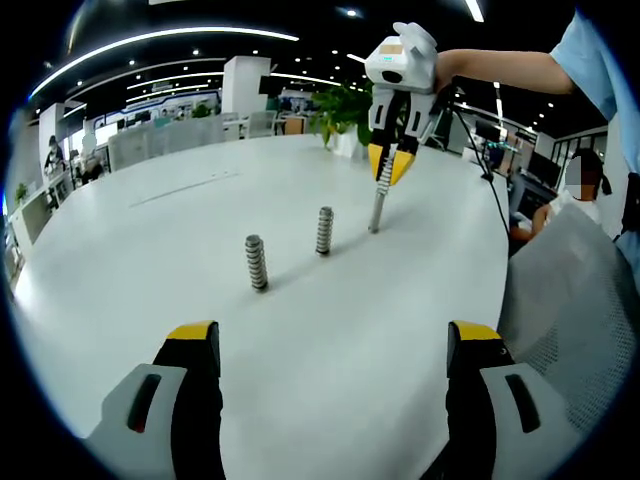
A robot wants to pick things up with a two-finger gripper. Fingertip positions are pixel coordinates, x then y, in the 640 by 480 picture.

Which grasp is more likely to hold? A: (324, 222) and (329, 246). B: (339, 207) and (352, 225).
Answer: A

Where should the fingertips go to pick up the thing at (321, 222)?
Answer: [[299, 228], [351, 239]]

